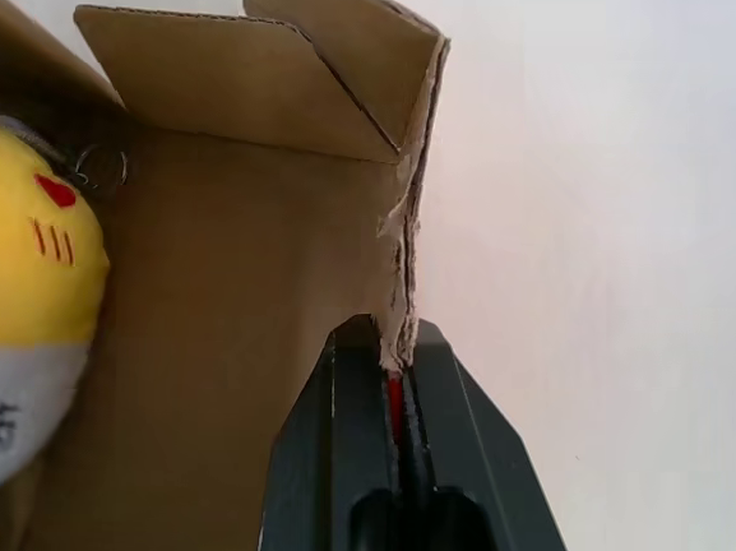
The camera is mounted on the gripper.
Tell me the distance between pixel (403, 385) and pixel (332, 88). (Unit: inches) Looks like 3 inches.
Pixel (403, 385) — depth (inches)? 3 inches from the camera.
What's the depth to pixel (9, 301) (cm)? That's 10 centimeters.
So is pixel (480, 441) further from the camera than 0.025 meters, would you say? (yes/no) yes
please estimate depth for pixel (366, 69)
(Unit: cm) That's 10 centimeters.
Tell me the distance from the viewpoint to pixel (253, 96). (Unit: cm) 12 centimeters, roughly.
